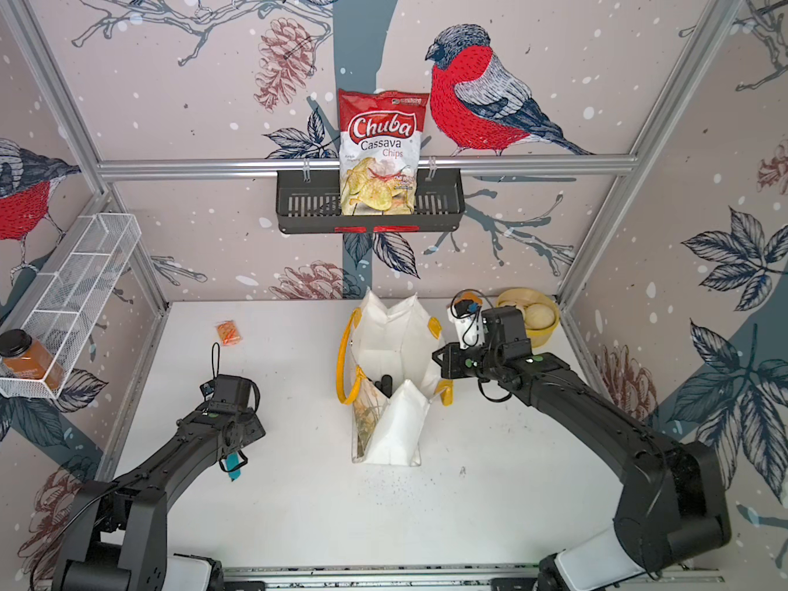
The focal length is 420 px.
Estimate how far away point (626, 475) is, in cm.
45.6
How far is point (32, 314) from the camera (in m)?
0.721
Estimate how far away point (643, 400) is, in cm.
96.4
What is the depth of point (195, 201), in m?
1.045
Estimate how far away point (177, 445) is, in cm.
56.5
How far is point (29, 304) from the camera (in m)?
0.730
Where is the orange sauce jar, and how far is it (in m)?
(20, 354), 0.609 m
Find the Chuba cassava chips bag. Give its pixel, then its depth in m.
(378, 136), 0.866 m
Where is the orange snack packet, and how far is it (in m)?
(229, 333), 1.134 m
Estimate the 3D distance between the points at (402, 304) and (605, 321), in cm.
58.9
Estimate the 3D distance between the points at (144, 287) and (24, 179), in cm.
45.2
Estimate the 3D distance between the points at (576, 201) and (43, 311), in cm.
119.7
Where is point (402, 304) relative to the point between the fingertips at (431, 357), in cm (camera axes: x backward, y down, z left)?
-2.8, -11.3, 5.8
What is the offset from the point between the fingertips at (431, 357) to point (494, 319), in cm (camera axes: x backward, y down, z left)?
19.3, -7.1, -6.1
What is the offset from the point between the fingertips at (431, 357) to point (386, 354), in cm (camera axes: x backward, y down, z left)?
-21.0, 0.3, 7.3
